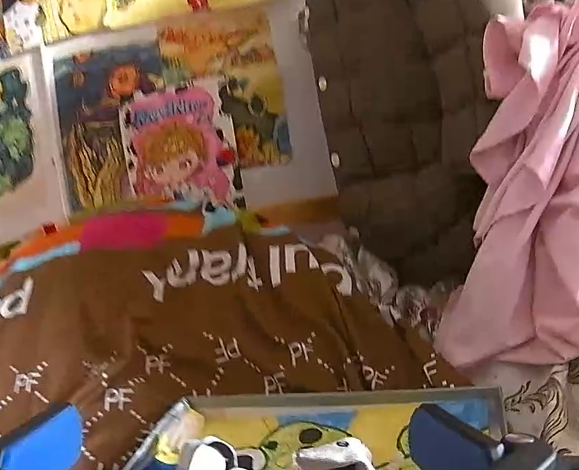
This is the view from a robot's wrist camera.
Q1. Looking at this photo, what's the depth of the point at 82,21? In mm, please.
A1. 1084 mm.

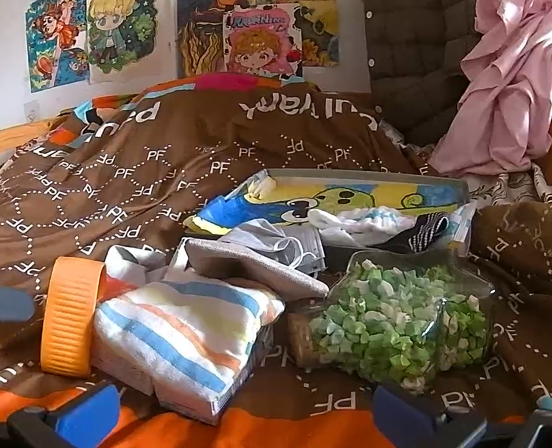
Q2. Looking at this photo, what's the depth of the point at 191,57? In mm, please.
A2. 1240 mm.

